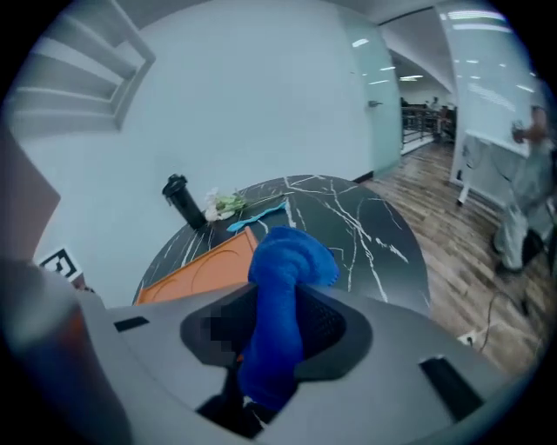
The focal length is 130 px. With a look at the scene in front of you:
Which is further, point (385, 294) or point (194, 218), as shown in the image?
point (194, 218)

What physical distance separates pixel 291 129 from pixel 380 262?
1.266 meters

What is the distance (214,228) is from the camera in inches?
16.76

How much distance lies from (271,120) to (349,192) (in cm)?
105.0

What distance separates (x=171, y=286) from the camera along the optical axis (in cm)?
16.2

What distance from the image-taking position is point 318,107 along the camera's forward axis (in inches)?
39.79

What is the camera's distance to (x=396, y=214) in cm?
21.1

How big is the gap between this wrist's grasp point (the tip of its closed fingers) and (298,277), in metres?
0.024

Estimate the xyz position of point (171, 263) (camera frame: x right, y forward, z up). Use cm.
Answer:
(-34.4, 34.1, -14.1)

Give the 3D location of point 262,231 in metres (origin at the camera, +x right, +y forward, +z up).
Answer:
(-0.041, 0.317, -0.029)

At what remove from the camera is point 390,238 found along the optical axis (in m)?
0.181

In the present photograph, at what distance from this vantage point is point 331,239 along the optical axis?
22.8cm

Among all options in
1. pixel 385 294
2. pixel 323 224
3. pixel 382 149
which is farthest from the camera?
pixel 382 149

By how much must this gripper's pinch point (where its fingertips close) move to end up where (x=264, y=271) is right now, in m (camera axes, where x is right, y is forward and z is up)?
(-0.006, 0.001, 0.009)

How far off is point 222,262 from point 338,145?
1580 mm

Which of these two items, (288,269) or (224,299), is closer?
(224,299)

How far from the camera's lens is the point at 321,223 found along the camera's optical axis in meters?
0.269

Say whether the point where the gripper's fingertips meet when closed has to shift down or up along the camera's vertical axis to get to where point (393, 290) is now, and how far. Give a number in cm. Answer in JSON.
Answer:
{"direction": "down", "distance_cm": 3.7}

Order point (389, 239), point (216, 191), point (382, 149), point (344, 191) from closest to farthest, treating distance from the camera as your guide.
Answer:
1. point (389, 239)
2. point (344, 191)
3. point (216, 191)
4. point (382, 149)

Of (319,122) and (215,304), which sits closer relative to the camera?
(215,304)

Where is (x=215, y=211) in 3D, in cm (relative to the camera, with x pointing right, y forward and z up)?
(-21.8, 42.2, 2.8)

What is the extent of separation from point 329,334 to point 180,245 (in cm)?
53.4

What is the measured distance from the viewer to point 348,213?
26.5cm

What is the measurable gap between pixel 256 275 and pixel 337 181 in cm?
39.7

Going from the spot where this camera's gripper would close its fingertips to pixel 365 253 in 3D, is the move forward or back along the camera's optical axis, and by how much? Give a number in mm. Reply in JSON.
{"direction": "forward", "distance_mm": 74}

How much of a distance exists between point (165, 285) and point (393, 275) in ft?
1.141

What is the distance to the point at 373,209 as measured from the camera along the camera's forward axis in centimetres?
24.7
